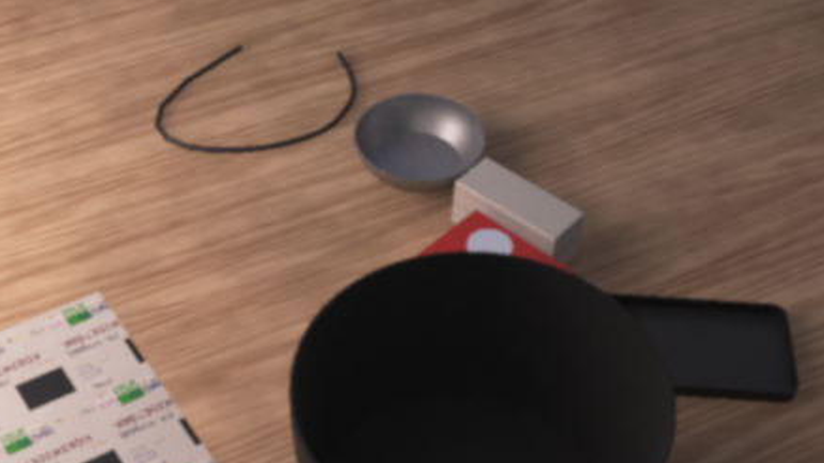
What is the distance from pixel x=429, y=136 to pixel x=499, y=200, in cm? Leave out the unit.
12.6
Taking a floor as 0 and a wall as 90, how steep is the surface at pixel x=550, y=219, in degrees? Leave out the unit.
0
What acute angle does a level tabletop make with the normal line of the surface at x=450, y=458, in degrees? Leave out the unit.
90
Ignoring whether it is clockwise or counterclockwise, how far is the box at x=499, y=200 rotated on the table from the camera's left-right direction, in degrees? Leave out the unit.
39
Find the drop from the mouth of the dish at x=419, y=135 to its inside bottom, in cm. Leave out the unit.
2.6
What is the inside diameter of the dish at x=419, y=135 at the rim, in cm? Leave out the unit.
9.7
